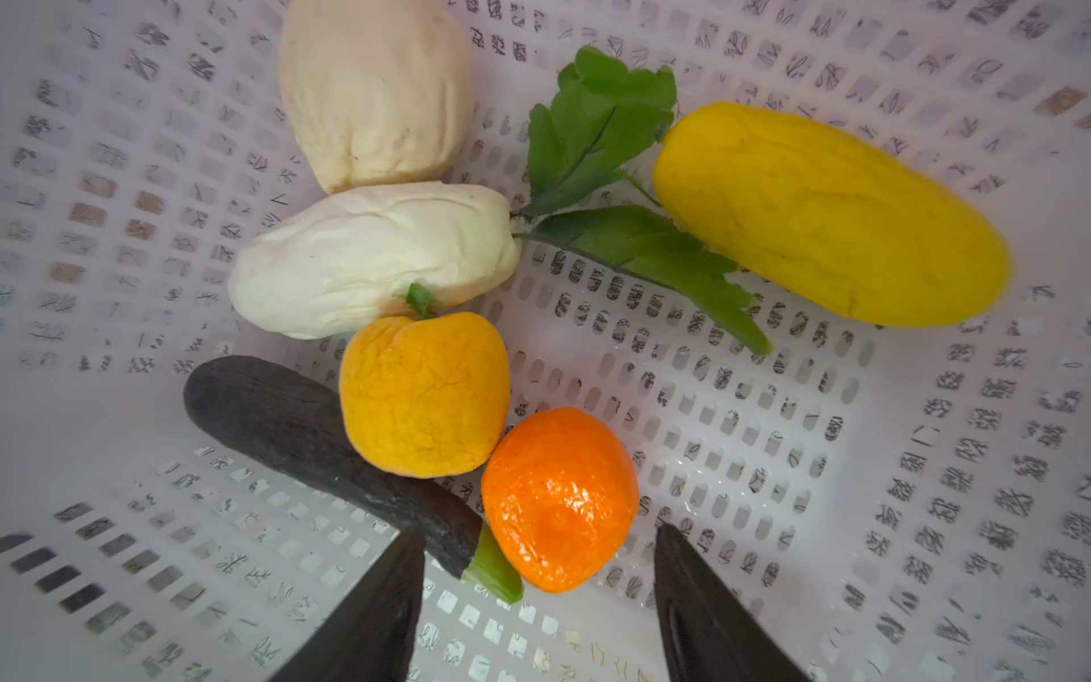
Relative to the yellow toy fruit @ (790,195), is steering to the left a move away from or toward it?

away from

If the photo were cut along a vertical line running between the orange fruit @ (558,484) and the yellow toy fruit @ (790,195), which piece would hold the yellow toy fruit @ (790,195), the right or left one?

right

If you rotated this photo by 180 degrees, would the yellow toy fruit @ (790,195) be the higher of the two, compared with the orange fruit @ (558,484)?

no

If the white basket @ (869,472) must leave the photo by the nearest side, which way does it travel, left or right?

right

